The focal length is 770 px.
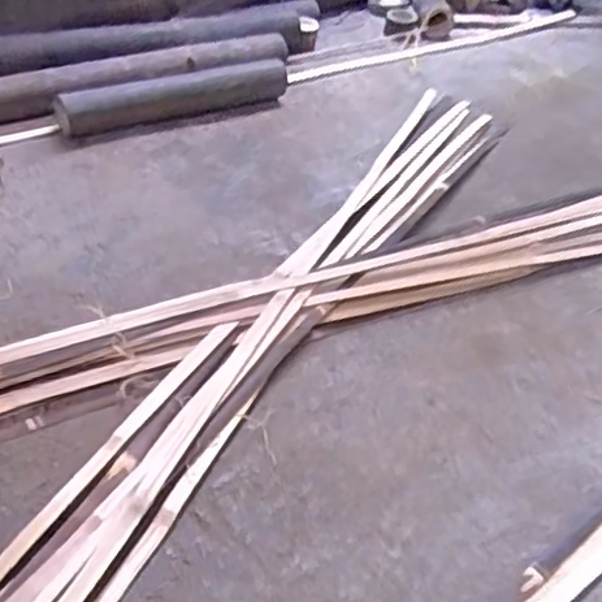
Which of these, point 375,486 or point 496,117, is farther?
point 496,117

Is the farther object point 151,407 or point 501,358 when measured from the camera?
point 501,358

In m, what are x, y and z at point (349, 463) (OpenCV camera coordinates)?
(0.053, 0.186, 0.874)

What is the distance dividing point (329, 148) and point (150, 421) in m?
0.793

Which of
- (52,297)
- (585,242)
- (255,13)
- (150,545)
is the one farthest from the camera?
(255,13)

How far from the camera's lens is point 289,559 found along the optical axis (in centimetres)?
76.7

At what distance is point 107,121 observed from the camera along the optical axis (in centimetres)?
139.2

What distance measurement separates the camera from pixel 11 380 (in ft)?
2.845

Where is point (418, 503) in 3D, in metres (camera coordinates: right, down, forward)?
(0.127, 0.225, 0.851)

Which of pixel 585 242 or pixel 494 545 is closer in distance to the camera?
pixel 494 545

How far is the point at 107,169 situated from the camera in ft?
4.365

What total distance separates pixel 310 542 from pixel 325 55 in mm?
1244

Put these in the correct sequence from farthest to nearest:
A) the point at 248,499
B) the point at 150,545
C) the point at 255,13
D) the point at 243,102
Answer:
the point at 255,13 → the point at 243,102 → the point at 248,499 → the point at 150,545

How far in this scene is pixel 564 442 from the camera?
3.228 feet

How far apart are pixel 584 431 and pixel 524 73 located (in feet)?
3.514

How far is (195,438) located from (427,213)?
25.25 inches

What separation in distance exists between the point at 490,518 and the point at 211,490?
1.005 ft

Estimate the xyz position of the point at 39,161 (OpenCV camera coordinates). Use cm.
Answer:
(-45.0, -23.7, 131.6)

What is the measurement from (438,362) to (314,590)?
16.22 inches

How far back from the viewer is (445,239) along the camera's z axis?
49.83 inches

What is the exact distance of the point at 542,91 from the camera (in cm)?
179.2

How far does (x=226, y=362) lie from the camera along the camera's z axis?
37.70 inches

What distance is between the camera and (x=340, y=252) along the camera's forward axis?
3.823 ft
